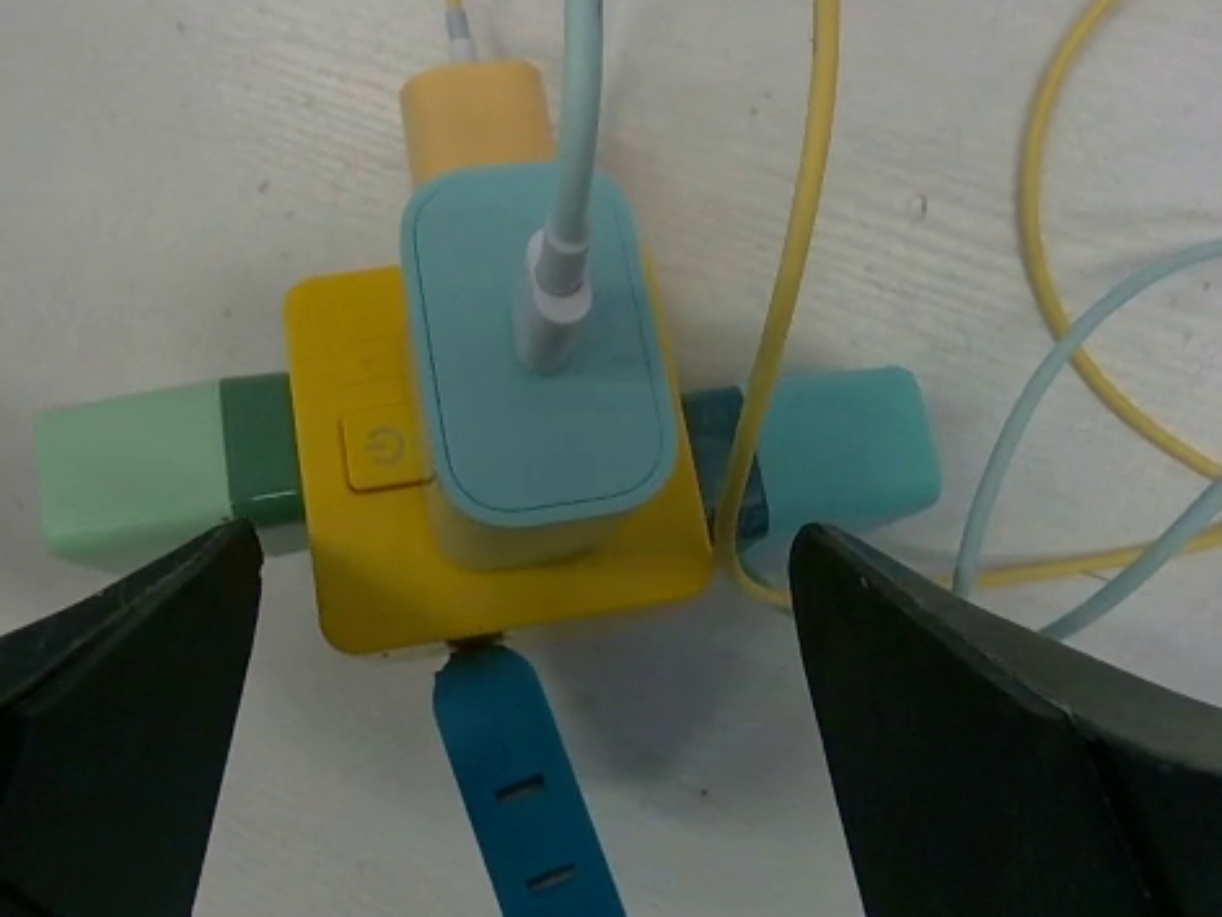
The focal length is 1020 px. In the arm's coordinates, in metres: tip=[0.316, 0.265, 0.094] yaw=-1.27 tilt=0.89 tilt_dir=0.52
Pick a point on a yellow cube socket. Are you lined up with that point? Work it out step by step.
Yellow cube socket: pixel (363, 547)
Where the gripper would land if it went straight down: (523, 550)
Error right in the picture ≈ -0.023 m
Error up in the picture ≈ 0.000 m
Picture right, in the arm's axes = (cos(yaw), sin(yaw)) = (cos(-1.27), sin(-1.27)) = (0.296, -0.955)
Picture up, in the arm's axes = (-sin(yaw), cos(yaw)) = (0.955, 0.296)
Move = error right · picture right + error up · picture up = -0.023 · (0.296, -0.955) + 0.000 · (0.955, 0.296) = (-0.007, 0.022) m
New position = tip + move = (0.316, 0.265) + (-0.007, 0.022) = (0.309, 0.287) m
Distance to move = √((-0.007)² + 0.022²) = 0.023 m
Lined up (within 0.02 m)? 0.023 ≥ 0.02, so no
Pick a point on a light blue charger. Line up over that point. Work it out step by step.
Light blue charger: pixel (539, 387)
Where the gripper would land if it went straight down: (523, 550)
Error right in the picture ≈ 0.012 m
Error up in the picture ≈ 0.022 m
Picture right, in the arm's axes = (cos(yaw), sin(yaw)) = (cos(-1.27), sin(-1.27)) = (0.296, -0.955)
Picture up, in the arm's axes = (-sin(yaw), cos(yaw)) = (0.955, 0.296)
Move = error right · picture right + error up · picture up = 0.012 · (0.296, -0.955) + 0.022 · (0.955, 0.296) = (0.025, -0.005) m
New position = tip + move = (0.316, 0.265) + (0.025, -0.005) = (0.341, 0.260) m
Distance to move = √(0.025² + (-0.005)²) = 0.025 m
Lined up to begin with (within 0.02 m)? 0.025 ≥ 0.02, so no
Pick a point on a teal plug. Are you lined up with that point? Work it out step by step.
Teal plug: pixel (842, 452)
Where the gripper would land if it went straight down: (523, 550)
Error right in the picture ≈ 0.046 m
Error up in the picture ≈ 0.013 m
Picture right, in the arm's axes = (cos(yaw), sin(yaw)) = (cos(-1.27), sin(-1.27)) = (0.296, -0.955)
Picture up, in the arm's axes = (-sin(yaw), cos(yaw)) = (0.955, 0.296)
Move = error right · picture right + error up · picture up = 0.046 · (0.296, -0.955) + 0.013 · (0.955, 0.296) = (0.026, -0.040) m
New position = tip + move = (0.316, 0.265) + (0.026, -0.040) = (0.342, 0.225) m
Distance to move = √(0.026² + (-0.040)²) = 0.048 m
Lined up (within 0.02 m)? 0.048 ≥ 0.02, so no
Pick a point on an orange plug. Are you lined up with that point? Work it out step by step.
Orange plug: pixel (480, 115)
Where the gripper would land if it went straight down: (523, 550)
Error right in the picture ≈ -0.015 m
Error up in the picture ≈ 0.072 m
Picture right, in the arm's axes = (cos(yaw), sin(yaw)) = (cos(-1.27), sin(-1.27)) = (0.296, -0.955)
Picture up, in the arm's axes = (-sin(yaw), cos(yaw)) = (0.955, 0.296)
Move = error right · picture right + error up · picture up = -0.015 · (0.296, -0.955) + 0.072 · (0.955, 0.296) = (0.064, 0.036) m
New position = tip + move = (0.316, 0.265) + (0.064, 0.036) = (0.380, 0.301) m
Distance to move = √(0.064² + 0.036²) = 0.073 m
Lined up (within 0.02 m)? 0.073 ≥ 0.02, so no
